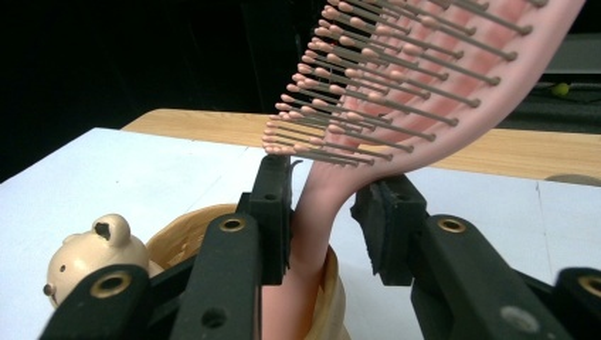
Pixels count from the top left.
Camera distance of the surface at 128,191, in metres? Somewhere near 0.286m.
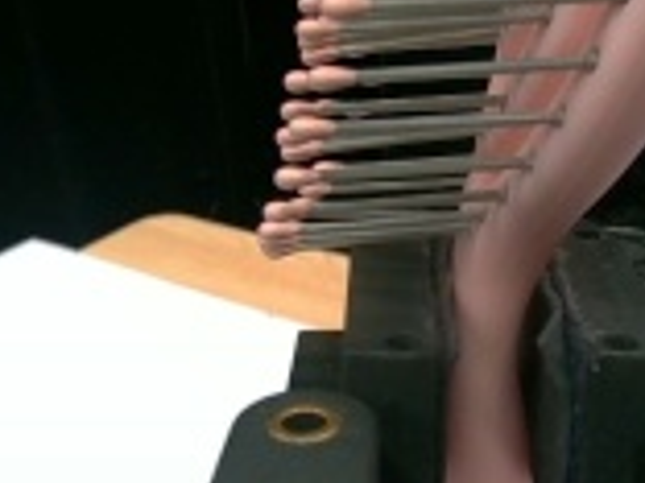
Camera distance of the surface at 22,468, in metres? Somewhere near 0.364m.
